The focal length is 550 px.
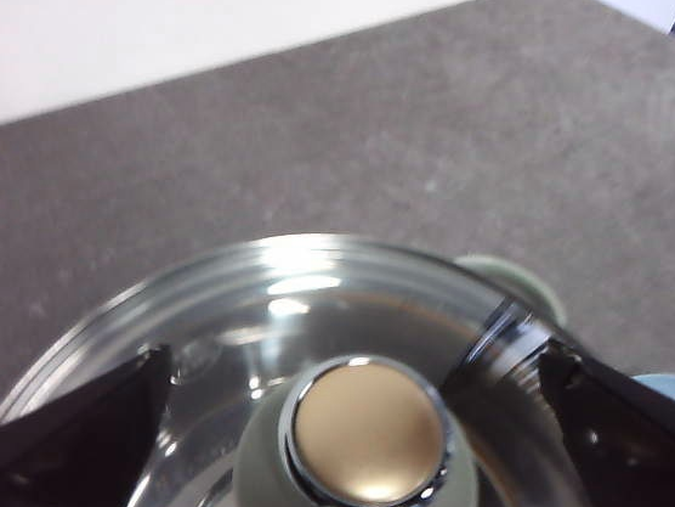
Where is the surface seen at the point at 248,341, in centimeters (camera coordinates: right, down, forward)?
(-4.2, 4.1, 26.0)

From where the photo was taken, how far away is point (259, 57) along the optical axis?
666mm

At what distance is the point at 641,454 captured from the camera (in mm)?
93

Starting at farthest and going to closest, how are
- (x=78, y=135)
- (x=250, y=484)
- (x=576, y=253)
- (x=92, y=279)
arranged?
(x=78, y=135)
(x=576, y=253)
(x=92, y=279)
(x=250, y=484)

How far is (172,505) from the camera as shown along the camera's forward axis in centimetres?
25.4

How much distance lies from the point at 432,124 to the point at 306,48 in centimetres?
21.0

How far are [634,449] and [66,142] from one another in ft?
1.816

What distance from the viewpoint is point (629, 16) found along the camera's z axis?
2.708 feet

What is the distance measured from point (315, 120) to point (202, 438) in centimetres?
39.7

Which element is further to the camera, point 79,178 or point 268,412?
point 79,178

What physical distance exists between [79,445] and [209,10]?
1.955 feet

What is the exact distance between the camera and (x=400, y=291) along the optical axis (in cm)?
27.6

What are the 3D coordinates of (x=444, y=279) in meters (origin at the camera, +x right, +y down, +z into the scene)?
(0.053, 0.013, 0.272)

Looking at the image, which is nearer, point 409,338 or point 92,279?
point 409,338

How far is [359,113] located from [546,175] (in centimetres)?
20.6

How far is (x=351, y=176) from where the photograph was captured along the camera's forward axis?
0.523 m

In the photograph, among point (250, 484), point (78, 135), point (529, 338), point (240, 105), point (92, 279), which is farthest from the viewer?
point (240, 105)

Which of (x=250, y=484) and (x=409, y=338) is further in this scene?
(x=409, y=338)

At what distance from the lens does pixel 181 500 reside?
255mm

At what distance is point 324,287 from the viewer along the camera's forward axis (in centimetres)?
27.4

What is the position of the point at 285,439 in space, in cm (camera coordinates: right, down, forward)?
(-1.4, 5.0, 15.1)

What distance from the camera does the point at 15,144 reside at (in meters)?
0.529

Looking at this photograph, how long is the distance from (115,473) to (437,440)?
83mm
